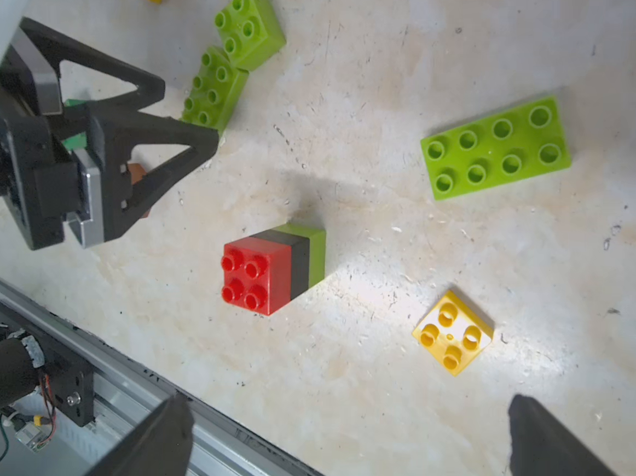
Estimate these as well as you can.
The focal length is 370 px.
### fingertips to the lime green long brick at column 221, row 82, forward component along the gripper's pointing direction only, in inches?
7.3in

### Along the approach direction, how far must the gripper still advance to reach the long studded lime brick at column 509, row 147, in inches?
4.1in

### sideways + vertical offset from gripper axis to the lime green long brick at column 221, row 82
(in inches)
3.4in to the left; 1.7in up

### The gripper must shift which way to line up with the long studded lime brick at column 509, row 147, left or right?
Right

